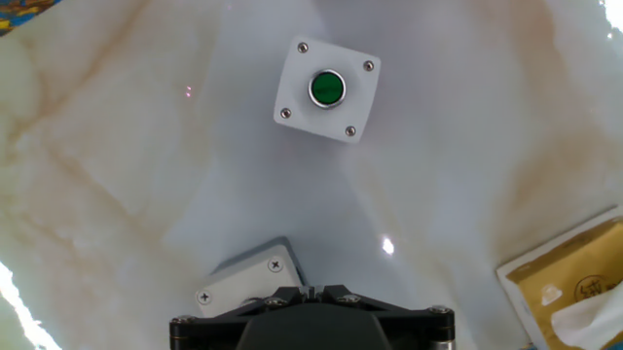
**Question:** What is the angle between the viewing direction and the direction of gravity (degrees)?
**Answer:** 3

